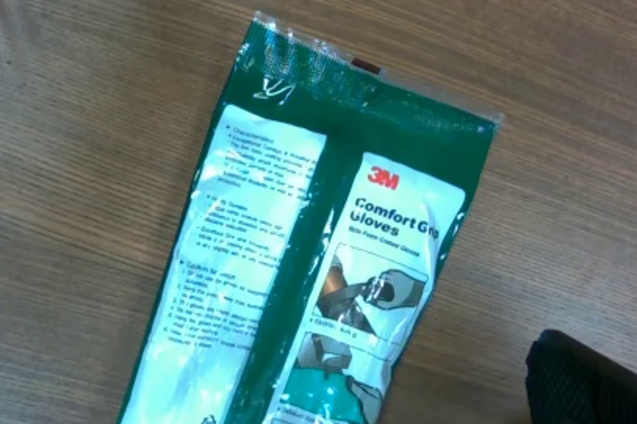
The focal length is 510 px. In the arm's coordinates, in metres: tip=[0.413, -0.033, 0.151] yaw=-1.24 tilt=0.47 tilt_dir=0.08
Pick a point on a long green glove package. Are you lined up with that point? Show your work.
Long green glove package: pixel (337, 174)
Where the gripper would land: (222, 253)
Offset right in the picture ≈ 0.055 m
Offset up in the picture ≈ 0.038 m
Picture right, in the arm's axes = (cos(yaw), sin(yaw)) = (cos(-1.24), sin(-1.24)) = (0.325, -0.946)
Picture up, in the arm's axes = (-sin(yaw), cos(yaw)) = (0.946, 0.325)
Move = offset right × picture right + offset up × picture up = 0.055 × (0.325, -0.946) + 0.038 × (0.946, 0.325) = (0.054, -0.040) m
Goal = tip + move = (0.413, -0.033) + (0.054, -0.040) = (0.467, -0.073) m
Length of the move = √(0.054² + (-0.040)²) = 0.067 m
Lined up (within 0.02 m)? 0.067 ≥ 0.02, so no
